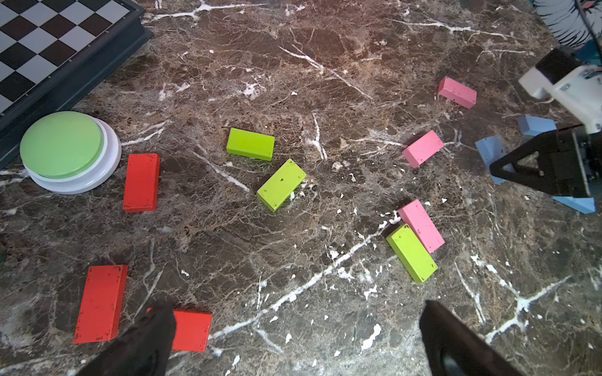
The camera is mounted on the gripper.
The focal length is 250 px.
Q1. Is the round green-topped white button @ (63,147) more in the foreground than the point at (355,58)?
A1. yes

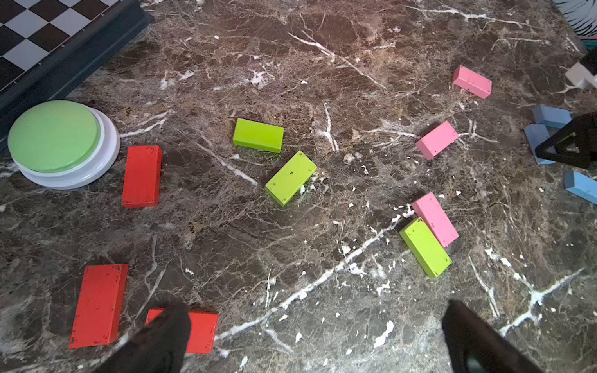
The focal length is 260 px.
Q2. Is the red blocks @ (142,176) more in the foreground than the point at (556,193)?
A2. yes

